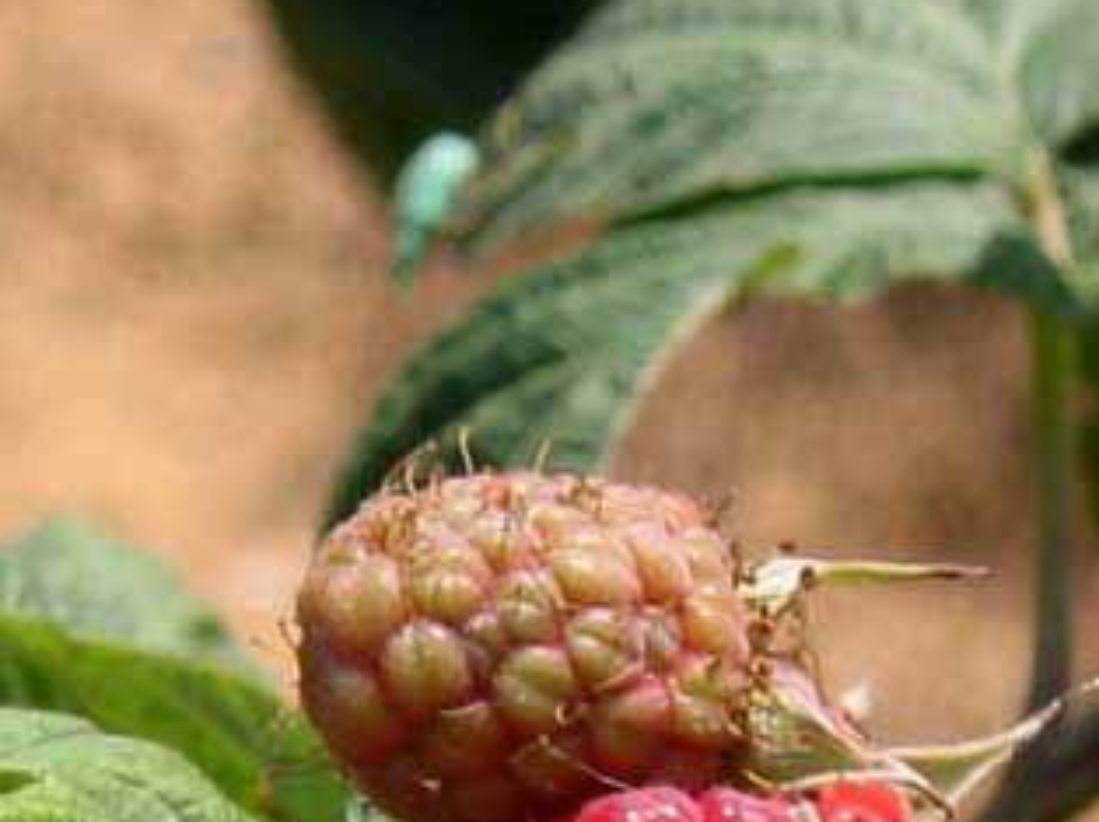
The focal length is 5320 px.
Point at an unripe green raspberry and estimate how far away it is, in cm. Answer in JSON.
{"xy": [526, 648], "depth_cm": 18.2}
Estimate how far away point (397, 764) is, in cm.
18.3
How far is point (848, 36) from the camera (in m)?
0.277
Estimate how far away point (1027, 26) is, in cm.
28.1
